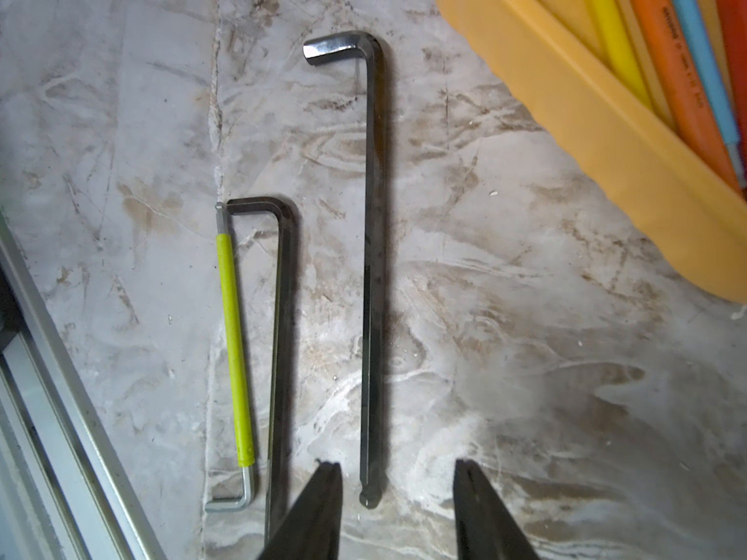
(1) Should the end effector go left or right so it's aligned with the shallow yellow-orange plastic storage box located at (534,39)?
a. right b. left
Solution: a
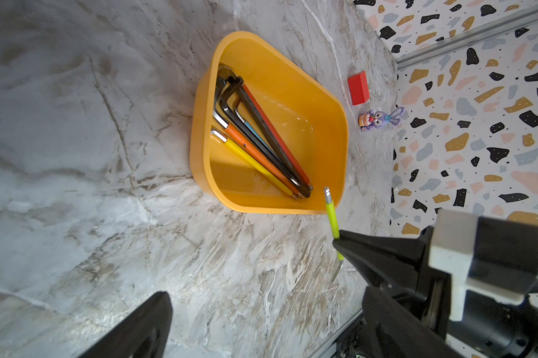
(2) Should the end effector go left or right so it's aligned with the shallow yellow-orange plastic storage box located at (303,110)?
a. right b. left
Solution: a
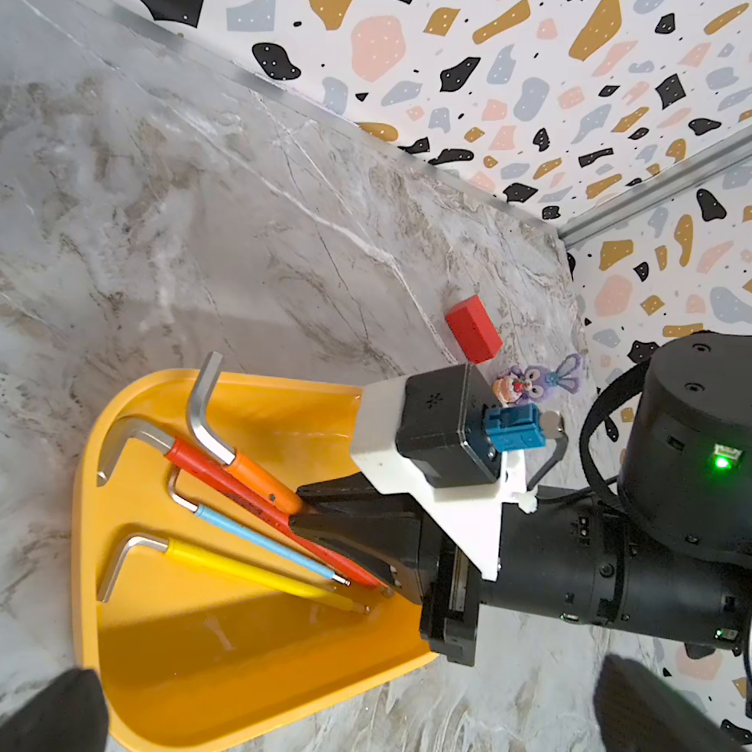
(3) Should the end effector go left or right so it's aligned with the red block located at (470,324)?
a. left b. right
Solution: b
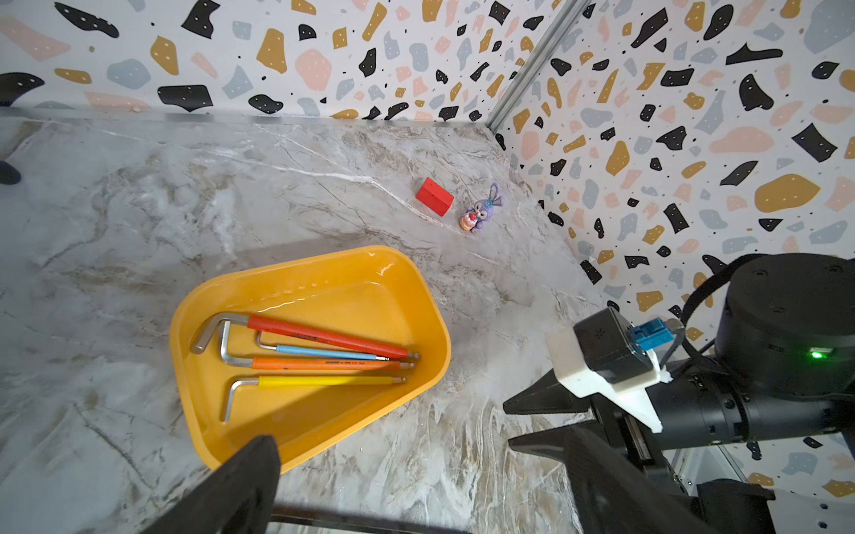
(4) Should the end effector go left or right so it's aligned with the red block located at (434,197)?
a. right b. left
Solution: a
